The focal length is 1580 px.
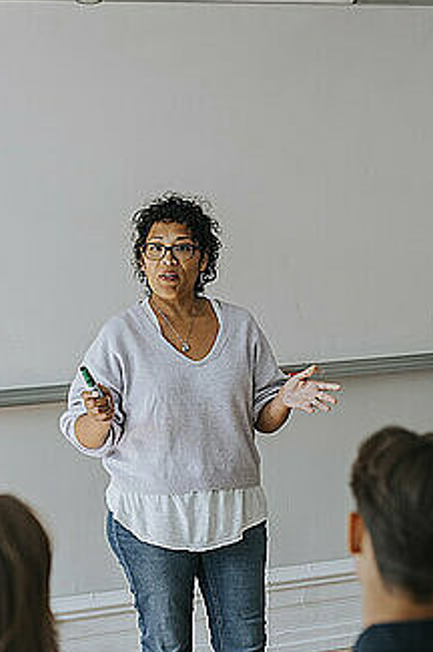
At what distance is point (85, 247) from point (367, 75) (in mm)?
1144

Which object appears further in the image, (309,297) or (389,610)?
(309,297)

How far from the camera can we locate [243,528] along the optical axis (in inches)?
146

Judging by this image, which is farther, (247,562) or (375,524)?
(247,562)

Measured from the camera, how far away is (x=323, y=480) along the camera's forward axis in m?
5.29

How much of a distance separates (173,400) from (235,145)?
5.00ft

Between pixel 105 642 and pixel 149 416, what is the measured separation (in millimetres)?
1489

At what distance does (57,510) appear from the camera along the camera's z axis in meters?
4.86

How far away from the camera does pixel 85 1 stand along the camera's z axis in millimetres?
4735

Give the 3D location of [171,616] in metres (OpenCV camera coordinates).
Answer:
(-0.10, 0.67, 3.67)

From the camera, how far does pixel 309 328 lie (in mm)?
5156

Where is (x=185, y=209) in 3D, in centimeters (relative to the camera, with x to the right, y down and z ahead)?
(-7, -28, 382)

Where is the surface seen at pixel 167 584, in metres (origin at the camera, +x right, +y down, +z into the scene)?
(-0.11, 0.60, 3.66)

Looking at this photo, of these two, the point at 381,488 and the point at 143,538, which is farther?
the point at 143,538

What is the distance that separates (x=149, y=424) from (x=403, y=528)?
180 cm

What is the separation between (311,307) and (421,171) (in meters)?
0.61

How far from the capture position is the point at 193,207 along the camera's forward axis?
3.83 metres

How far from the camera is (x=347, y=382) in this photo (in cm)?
528

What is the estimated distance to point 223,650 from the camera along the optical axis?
3.75 metres

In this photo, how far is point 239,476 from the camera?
12.2 ft

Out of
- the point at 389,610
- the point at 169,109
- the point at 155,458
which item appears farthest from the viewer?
the point at 169,109

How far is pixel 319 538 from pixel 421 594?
3411mm

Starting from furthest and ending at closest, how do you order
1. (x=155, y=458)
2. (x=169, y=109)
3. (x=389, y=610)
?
(x=169, y=109) > (x=155, y=458) > (x=389, y=610)
